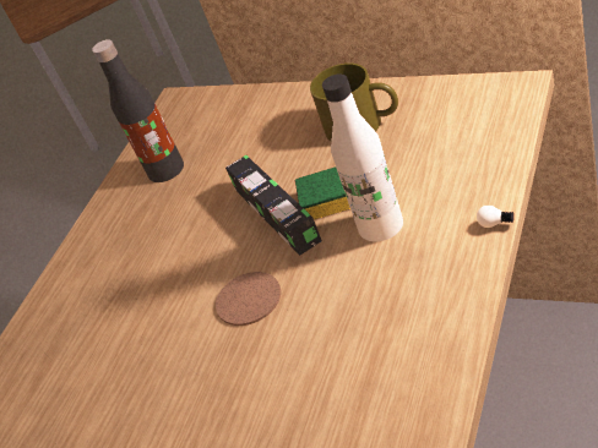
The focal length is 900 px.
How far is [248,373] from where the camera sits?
1.05 metres

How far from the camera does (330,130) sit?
4.281 ft

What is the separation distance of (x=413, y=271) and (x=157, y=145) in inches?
18.10

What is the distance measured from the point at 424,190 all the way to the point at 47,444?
1.880 feet

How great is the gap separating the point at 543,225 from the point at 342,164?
0.89m

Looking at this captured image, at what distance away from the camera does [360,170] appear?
106.6 centimetres

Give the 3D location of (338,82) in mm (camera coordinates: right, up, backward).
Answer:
(45, 160, -1014)

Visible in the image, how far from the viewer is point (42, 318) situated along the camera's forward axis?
1229 millimetres

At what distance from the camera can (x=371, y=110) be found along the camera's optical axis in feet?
4.24

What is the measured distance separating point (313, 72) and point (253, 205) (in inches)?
22.00

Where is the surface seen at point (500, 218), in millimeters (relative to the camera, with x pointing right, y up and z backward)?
(245, 7, -1089)

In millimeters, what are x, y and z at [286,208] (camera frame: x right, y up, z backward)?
(-17, 20, -1173)

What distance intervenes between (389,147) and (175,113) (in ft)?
1.36

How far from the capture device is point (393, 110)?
1291 millimetres

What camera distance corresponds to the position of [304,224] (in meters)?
1.15

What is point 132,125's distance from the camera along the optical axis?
1303 mm

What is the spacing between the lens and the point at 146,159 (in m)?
1.35

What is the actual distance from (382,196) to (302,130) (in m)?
0.30
